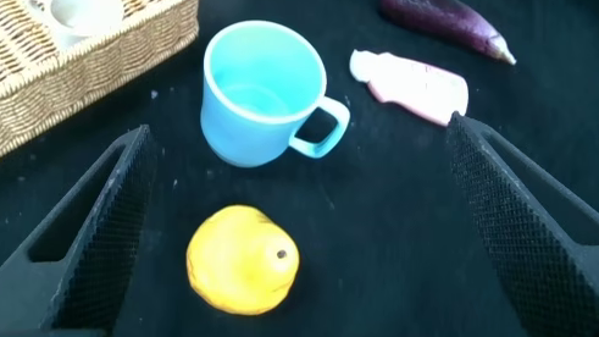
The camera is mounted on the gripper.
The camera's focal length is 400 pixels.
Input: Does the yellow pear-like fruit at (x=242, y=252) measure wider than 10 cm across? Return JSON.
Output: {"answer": false}
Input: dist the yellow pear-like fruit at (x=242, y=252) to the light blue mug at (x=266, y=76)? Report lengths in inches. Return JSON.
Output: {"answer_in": 5.7}
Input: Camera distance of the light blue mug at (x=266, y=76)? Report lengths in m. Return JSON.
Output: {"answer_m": 0.313}
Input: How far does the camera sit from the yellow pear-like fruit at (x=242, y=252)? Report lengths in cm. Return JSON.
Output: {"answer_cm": 23.0}
